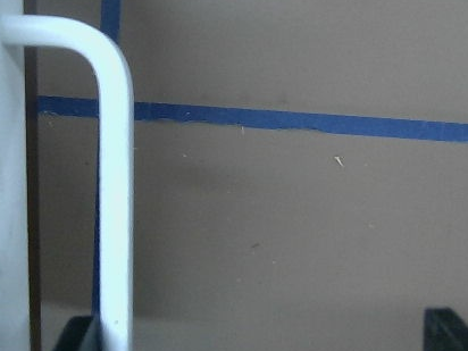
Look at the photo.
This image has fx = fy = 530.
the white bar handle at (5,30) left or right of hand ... Left
